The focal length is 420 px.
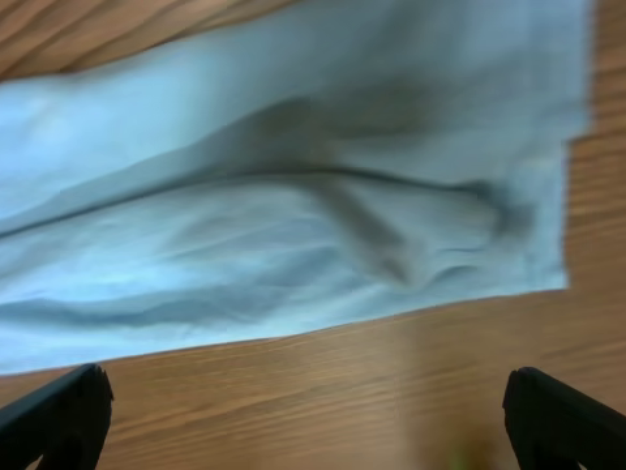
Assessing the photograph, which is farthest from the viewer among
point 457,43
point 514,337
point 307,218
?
point 514,337

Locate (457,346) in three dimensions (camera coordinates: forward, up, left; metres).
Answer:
(0.254, -0.067, -0.086)

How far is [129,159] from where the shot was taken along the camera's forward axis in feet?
0.65

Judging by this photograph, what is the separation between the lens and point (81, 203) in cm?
21.4

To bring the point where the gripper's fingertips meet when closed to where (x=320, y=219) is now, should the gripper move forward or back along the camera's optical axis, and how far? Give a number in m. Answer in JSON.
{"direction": "forward", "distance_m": 0.116}

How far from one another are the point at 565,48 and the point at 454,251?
10.0 cm

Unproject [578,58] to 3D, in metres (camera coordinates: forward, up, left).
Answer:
(0.164, 0.069, -0.103)

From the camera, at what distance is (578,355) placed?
252mm

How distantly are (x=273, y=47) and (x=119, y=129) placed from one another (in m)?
0.08

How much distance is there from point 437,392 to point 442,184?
0.15m

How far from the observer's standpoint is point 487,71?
169 millimetres

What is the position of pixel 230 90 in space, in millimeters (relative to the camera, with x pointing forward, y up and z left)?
(179, 61, 35)

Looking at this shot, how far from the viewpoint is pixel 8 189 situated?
8.31 inches

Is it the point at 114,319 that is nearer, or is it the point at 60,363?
the point at 114,319

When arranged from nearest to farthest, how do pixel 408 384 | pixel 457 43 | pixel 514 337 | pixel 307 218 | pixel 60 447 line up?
pixel 60 447 → pixel 457 43 → pixel 307 218 → pixel 514 337 → pixel 408 384

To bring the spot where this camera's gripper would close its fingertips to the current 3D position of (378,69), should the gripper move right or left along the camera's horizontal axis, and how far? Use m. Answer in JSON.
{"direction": "right", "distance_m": 0.028}

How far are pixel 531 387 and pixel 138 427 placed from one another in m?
0.32

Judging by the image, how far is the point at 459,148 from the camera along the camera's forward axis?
0.19 m

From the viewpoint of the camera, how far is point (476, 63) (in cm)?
16.7

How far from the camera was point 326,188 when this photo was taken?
0.20m

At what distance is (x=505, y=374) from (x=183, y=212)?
0.22m

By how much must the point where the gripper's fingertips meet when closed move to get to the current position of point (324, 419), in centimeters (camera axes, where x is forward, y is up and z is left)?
(20.8, -9.8, -0.9)

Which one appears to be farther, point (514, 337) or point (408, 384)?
point (408, 384)

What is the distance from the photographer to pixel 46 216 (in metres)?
0.22

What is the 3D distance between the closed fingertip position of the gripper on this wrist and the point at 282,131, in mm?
123

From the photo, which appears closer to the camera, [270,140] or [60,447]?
[60,447]

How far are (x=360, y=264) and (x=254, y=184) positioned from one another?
6.9cm
